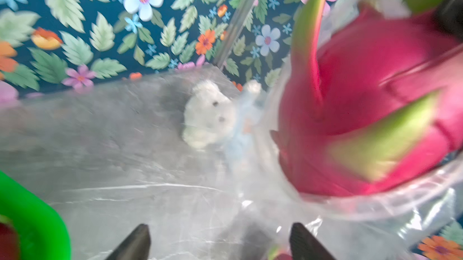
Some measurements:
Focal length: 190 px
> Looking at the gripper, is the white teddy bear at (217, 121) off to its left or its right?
Left, judging by the image.
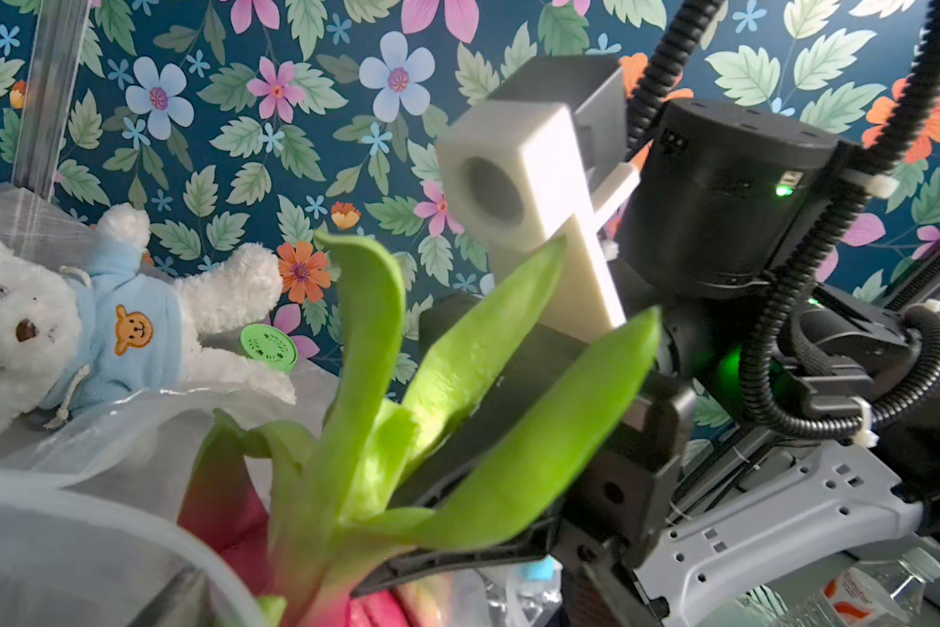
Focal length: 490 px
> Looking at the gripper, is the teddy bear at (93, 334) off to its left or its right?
Left, judging by the image.
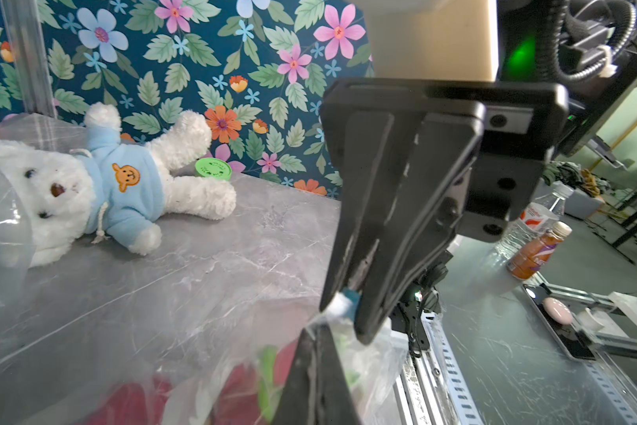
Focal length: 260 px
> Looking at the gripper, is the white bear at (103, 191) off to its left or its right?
Left, judging by the image.
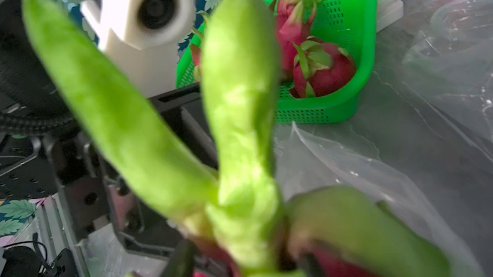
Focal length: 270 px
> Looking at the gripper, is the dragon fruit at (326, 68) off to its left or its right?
Right, judging by the image.
